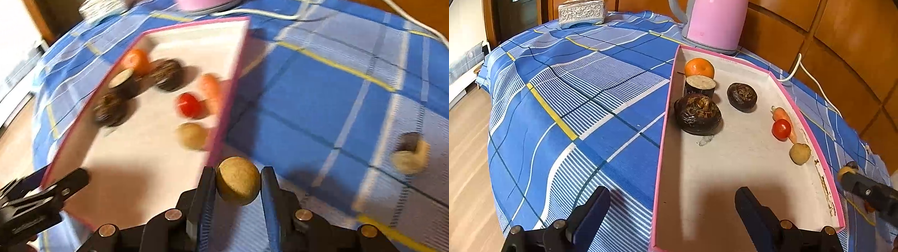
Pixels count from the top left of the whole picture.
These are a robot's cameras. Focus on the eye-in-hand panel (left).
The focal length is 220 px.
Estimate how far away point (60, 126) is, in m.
0.267
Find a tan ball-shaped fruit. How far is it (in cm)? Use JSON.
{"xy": [237, 180], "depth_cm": 10.9}
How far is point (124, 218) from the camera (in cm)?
16.0
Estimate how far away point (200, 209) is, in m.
0.081
